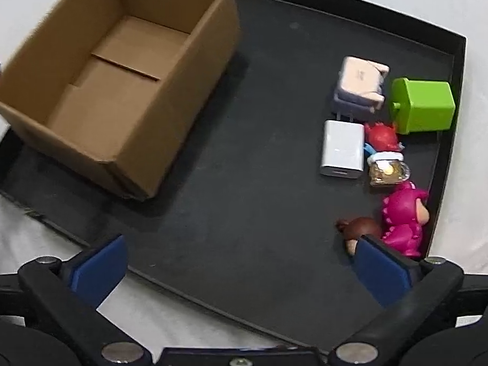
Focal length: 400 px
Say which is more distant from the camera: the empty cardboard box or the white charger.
the empty cardboard box
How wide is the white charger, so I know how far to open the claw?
roughly 1.5 inches
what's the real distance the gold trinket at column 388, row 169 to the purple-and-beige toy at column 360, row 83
roughly 3.2 inches
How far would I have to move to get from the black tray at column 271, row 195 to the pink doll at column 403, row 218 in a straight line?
roughly 4.7 inches
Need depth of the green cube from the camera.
roughly 12.9 inches
